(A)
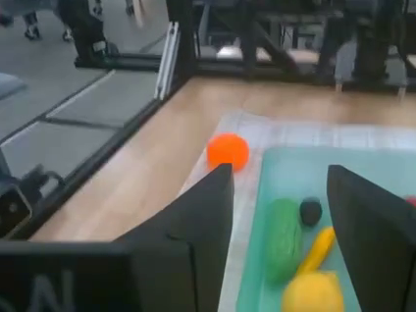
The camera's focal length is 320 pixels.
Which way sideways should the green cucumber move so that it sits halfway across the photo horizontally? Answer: left
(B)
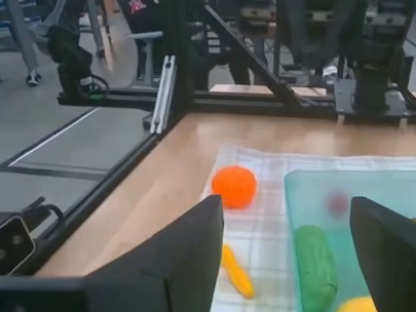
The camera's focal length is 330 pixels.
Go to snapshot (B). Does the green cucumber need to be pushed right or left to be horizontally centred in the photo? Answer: left
